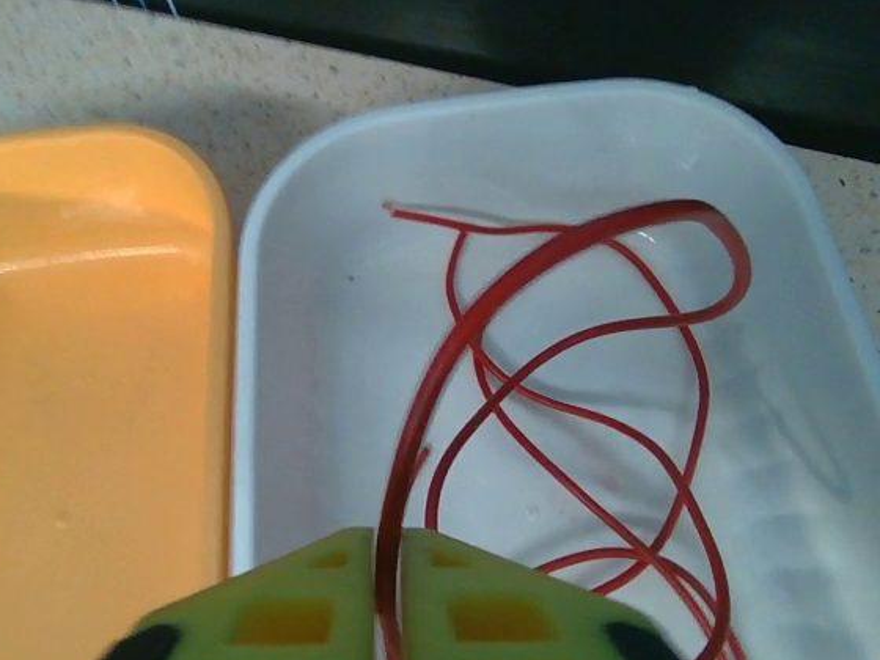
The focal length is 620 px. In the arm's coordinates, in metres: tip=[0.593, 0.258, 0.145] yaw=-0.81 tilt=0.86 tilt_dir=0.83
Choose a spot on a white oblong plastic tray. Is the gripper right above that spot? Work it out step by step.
White oblong plastic tray: at (343, 318)
Spot straight below the gripper: (418, 577)
Offset right in the image ≈ -0.026 m
Offset up in the image ≈ 0.091 m
Image right, in the arm's axes = (cos(yaw), sin(yaw)) = (cos(-0.81), sin(-0.81)) = (0.689, -0.724)
Image up, in the arm's axes = (-sin(yaw), cos(yaw)) = (0.724, 0.689)
Move = offset right × image right + offset up × image up = -0.026 × (0.689, -0.724) + 0.091 × (0.724, 0.689) = (0.048, 0.082) m
New position = tip + move = (0.593, 0.258) + (0.048, 0.082) = (0.641, 0.340) m
Distance to move = √(0.048² + 0.082²) = 0.095 m
Lined up (within 0.02 m)? 0.095 ≥ 0.02, so no
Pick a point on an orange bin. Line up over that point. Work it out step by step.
Orange bin: at (54, 266)
Spot straight below the gripper: (418, 577)
Offset right in the image ≈ -0.148 m
Offset up in the image ≈ 0.122 m
Image right, in the arm's axes = (cos(yaw), sin(yaw)) = (cos(-0.81), sin(-0.81)) = (0.689, -0.724)
Image up, in the arm's axes = (-sin(yaw), cos(yaw)) = (0.724, 0.689)
Move = offset right × image right + offset up × image up = -0.148 × (0.689, -0.724) + 0.122 × (0.724, 0.689) = (-0.014, 0.191) m
New position = tip + move = (0.593, 0.258) + (-0.014, 0.191) = (0.579, 0.449) m
Distance to move = √((-0.014)² + 0.191²) = 0.192 m
Lined up to begin with (within 0.02 m)? 0.192 ≥ 0.02, so no
